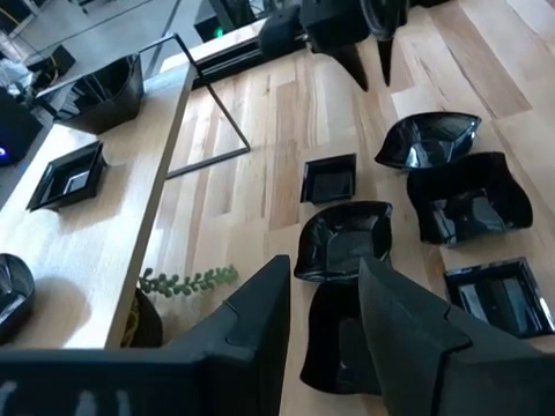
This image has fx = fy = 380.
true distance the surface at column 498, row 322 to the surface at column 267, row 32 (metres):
0.326
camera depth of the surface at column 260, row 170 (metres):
0.536
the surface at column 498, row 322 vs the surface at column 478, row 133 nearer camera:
surface at column 498, row 322
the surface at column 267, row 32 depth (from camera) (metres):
0.361
